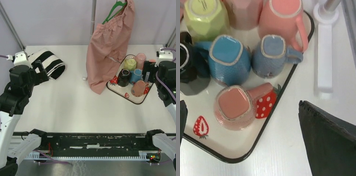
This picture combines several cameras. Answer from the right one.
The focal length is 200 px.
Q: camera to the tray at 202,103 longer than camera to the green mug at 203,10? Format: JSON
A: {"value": true}
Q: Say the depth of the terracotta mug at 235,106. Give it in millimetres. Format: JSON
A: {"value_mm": 296}
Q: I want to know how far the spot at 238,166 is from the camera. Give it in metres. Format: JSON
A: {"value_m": 0.379}
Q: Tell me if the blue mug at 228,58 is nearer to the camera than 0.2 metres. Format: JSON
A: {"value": false}
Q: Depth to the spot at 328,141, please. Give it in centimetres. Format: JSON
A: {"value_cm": 10.1}
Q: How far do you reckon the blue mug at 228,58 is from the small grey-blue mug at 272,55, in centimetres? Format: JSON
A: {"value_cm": 7.5}
